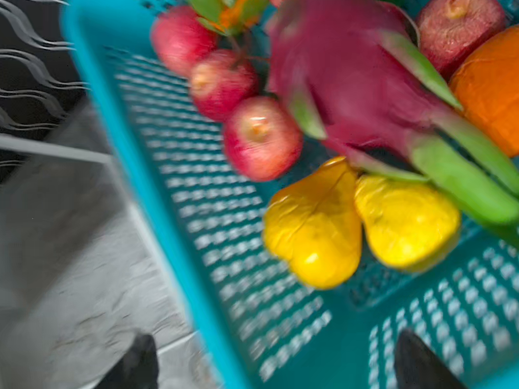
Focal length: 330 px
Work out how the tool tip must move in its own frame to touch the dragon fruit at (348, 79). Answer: 4.1 cm to the right, 4.7 cm up and 11.6 cm forward
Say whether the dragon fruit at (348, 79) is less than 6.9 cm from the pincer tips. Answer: no
